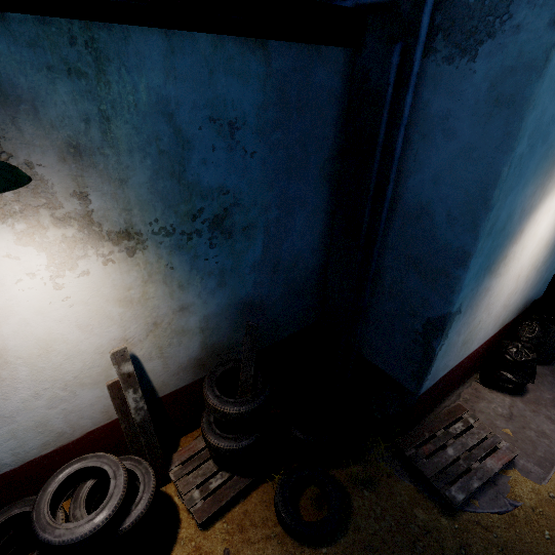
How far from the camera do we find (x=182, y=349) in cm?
338

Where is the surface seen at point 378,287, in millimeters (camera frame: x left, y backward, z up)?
(-1127, -3678, -120)

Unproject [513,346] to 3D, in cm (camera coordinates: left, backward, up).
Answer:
(-331, -457, -97)

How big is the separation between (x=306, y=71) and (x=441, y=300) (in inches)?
93.7

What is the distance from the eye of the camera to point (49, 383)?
268cm

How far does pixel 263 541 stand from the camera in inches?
121

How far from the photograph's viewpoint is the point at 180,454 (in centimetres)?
364

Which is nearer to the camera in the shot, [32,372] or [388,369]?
[32,372]

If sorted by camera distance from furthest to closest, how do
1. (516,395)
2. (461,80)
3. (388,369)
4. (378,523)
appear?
(516,395), (388,369), (378,523), (461,80)

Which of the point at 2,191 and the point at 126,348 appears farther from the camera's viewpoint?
the point at 126,348

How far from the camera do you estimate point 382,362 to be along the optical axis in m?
3.96

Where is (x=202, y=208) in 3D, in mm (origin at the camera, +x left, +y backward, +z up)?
(644, -2843, 586)

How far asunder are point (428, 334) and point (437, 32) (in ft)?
8.42

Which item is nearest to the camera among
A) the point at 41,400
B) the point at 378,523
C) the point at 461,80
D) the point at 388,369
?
the point at 461,80

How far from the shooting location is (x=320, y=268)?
13.7 feet

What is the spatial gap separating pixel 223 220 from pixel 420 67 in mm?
2031

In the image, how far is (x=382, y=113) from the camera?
293 centimetres

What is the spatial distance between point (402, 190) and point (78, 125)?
2.62 m

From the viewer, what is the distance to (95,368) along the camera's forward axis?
2877 millimetres

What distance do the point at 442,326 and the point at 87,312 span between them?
317 centimetres

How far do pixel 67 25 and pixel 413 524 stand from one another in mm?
4843

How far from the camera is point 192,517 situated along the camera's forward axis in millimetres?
3236

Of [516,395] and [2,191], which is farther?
[516,395]
